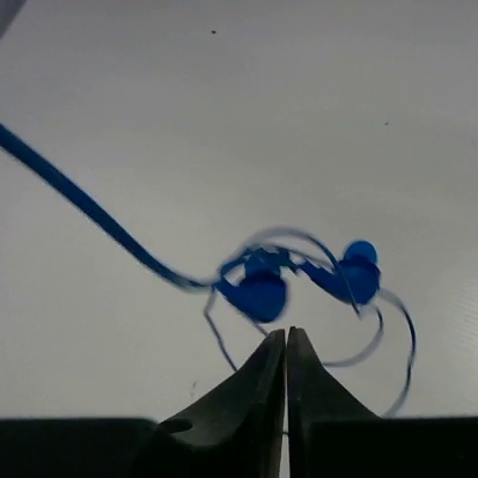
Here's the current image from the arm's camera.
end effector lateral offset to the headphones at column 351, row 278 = right by 1.5 inches
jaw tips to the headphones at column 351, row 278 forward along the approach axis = 4.8 inches
